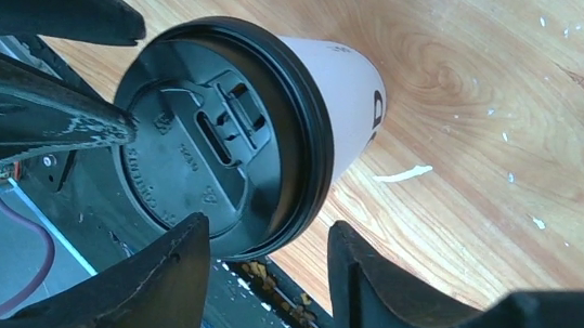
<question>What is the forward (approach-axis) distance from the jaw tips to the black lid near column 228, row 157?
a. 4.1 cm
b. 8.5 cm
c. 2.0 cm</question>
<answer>c</answer>
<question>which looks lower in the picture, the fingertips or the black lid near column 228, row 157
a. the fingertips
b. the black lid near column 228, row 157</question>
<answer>a</answer>
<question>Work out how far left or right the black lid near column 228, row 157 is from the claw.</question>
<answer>left: 1.3 cm</answer>
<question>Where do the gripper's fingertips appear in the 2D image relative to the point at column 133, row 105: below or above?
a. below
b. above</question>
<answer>a</answer>
